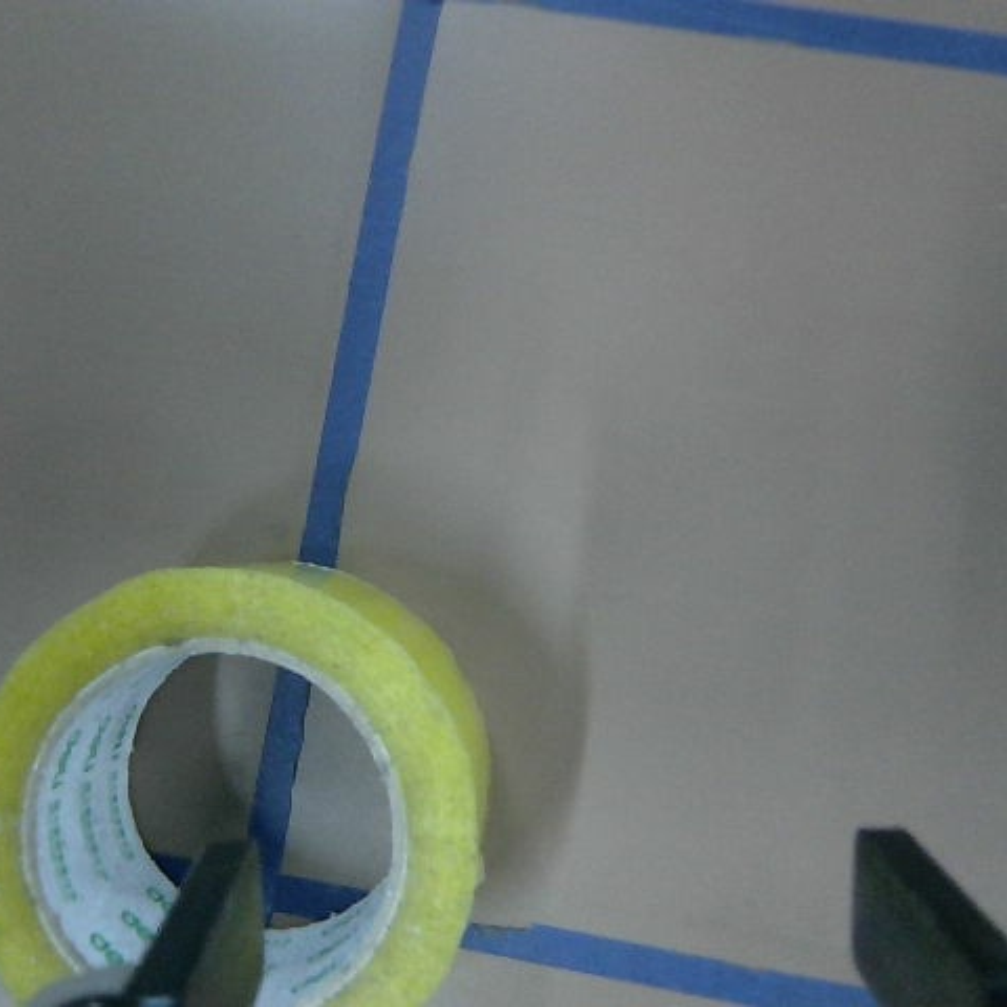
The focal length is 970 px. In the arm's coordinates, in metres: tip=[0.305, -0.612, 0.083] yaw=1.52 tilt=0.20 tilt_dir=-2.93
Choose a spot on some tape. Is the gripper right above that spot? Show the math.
Tape: pixel (66, 890)
Going straight down, the gripper lands at: (548, 767)
Error right in the image: about -0.105 m
Error up in the image: about -0.017 m
Image right, in the arm's axes = (cos(yaw), sin(yaw)) = (cos(1.52), sin(1.52)) = (0.051, 0.999)
Image up, in the arm's axes = (-sin(yaw), cos(yaw)) = (-0.999, 0.051)
Move = error right * image right + error up * image up = -0.105 * (0.051, 0.999) + (-0.017) * (-0.999, 0.051) = (0.012, -0.106) m
Target = tip + move = (0.305, -0.612) + (0.012, -0.106) = (0.317, -0.718) m
Length of the move = sqrt(0.012^2 + (-0.106)^2) = 0.107 m
Lined up (within 0.02 m)? 0.107 >= 0.02, so no
